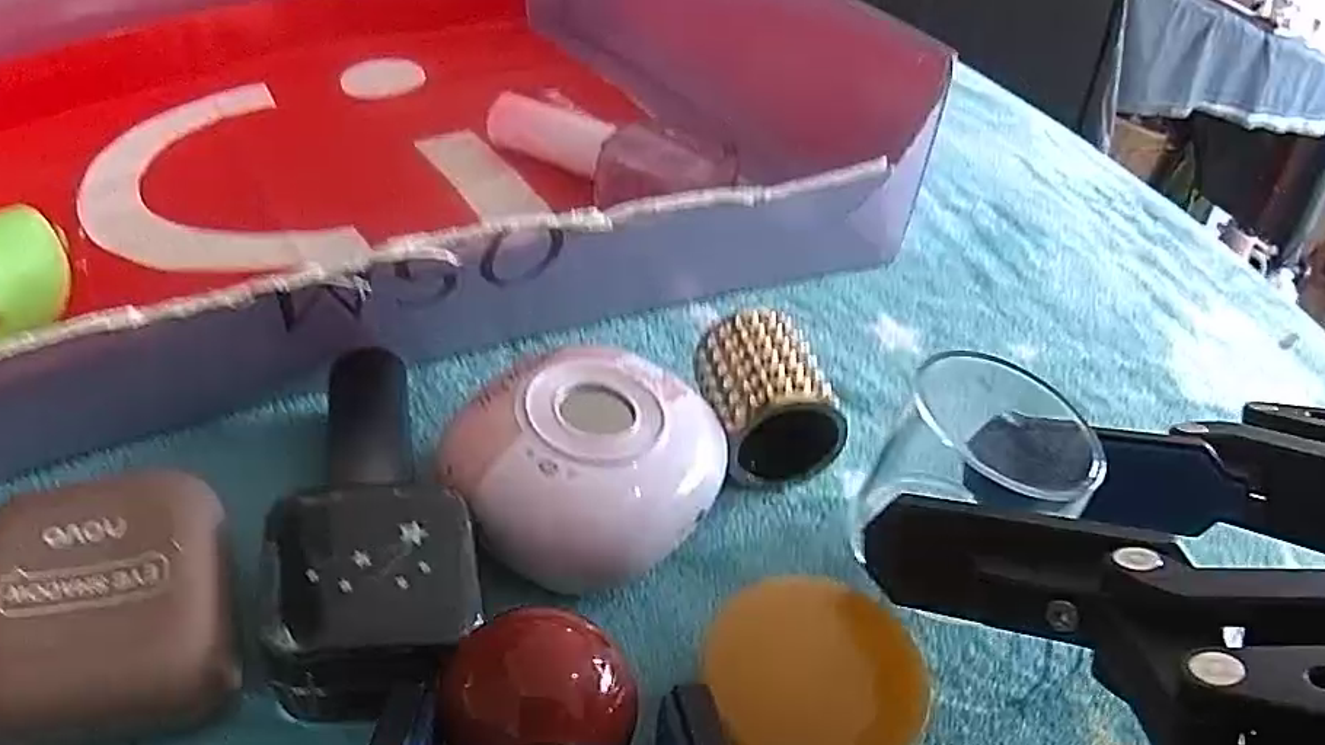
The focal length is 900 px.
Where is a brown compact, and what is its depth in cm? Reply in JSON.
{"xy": [102, 611], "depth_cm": 12.3}
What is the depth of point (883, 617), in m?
0.135
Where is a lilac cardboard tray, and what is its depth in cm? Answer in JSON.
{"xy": [188, 365], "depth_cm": 15.7}
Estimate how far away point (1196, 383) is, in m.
0.224
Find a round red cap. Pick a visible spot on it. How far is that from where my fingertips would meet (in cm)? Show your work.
Where the fingertips would meet: pixel (542, 717), depth ≈ 13.1 cm
Round red cap: pixel (539, 687), depth ≈ 10.7 cm
Ahead = object depth - fingertip depth = 10.7 - 13.1 = -2.4 cm
Right of the fingertips ≈ 0.0 cm
Down from the fingertips ≈ -1.0 cm
Distance = √(ahead² + right² + down²) = √((-2.4)² + 0.0² + (-1.0)²) = 2.6 cm
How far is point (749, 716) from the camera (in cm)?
12.3
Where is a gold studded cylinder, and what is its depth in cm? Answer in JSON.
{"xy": [772, 400], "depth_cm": 16.4}
